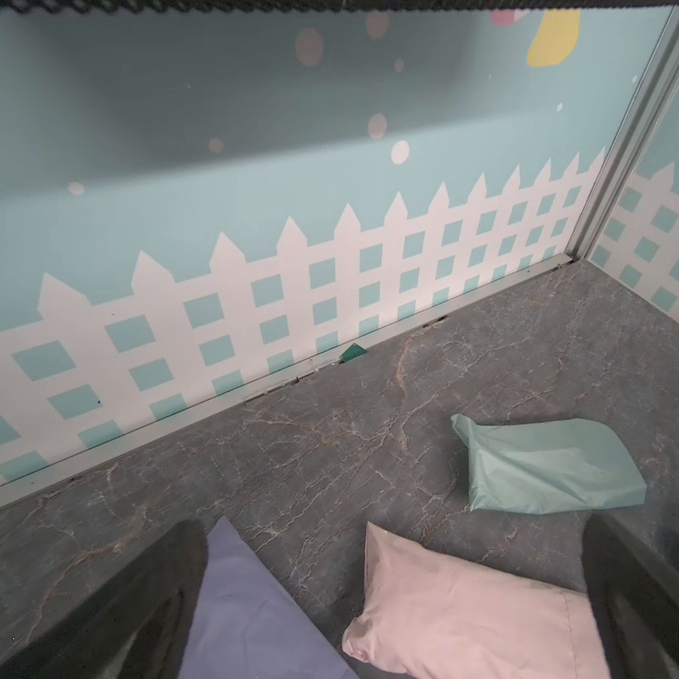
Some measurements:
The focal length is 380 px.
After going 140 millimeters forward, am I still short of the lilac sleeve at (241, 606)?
No.
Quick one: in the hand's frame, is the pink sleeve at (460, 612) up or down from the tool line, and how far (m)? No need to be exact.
In the end effector's frame, the vertical correction needed to align with the pink sleeve at (460, 612) is 0.19 meters down.
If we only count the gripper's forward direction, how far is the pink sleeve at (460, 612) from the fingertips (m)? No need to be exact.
0.09 meters.
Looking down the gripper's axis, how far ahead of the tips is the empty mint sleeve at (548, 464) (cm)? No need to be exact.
It's 20 centimeters.
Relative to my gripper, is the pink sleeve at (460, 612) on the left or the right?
The pink sleeve at (460, 612)? right.
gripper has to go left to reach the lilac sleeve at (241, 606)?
Yes.
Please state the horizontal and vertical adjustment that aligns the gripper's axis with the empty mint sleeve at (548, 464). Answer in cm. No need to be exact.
It's 15 centimeters right and 17 centimeters down in the gripper's frame.
